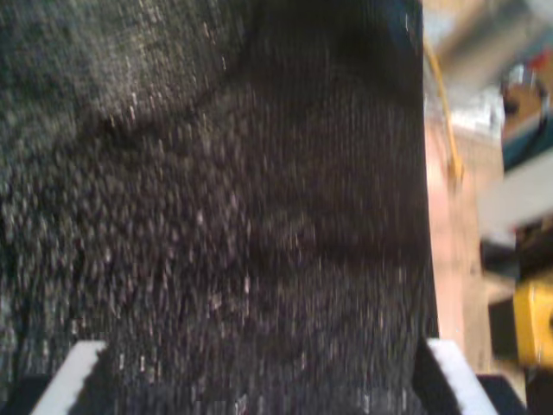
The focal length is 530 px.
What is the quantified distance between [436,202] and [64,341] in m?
0.411

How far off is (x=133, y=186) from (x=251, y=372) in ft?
0.482

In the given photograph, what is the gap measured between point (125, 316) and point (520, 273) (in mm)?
424

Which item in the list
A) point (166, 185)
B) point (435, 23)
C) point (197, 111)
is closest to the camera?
point (166, 185)

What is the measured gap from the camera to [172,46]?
0.428m

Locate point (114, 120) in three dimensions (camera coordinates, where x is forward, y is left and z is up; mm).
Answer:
(377, 116, 65)

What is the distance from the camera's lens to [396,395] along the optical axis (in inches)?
14.74

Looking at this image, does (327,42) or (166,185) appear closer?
(166,185)

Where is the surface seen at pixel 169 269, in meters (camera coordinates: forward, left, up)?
(0.345, 0.070, -0.038)

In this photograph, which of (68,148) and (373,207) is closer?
(68,148)

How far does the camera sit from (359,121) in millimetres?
475

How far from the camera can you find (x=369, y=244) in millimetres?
422

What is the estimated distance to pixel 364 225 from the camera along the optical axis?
42.8cm

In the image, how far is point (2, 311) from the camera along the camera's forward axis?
11.84 inches

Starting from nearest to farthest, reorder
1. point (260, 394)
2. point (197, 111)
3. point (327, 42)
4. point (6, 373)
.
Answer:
point (6, 373) < point (260, 394) < point (197, 111) < point (327, 42)

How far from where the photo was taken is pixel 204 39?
44.3cm

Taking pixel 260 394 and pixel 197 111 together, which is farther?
pixel 197 111

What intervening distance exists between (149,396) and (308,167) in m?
0.211

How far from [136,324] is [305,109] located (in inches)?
9.15

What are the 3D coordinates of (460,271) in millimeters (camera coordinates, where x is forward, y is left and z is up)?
(557, -193, -63)

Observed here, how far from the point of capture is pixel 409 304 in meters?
0.414

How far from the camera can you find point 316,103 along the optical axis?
1.519 feet

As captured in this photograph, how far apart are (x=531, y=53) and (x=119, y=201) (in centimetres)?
49.2
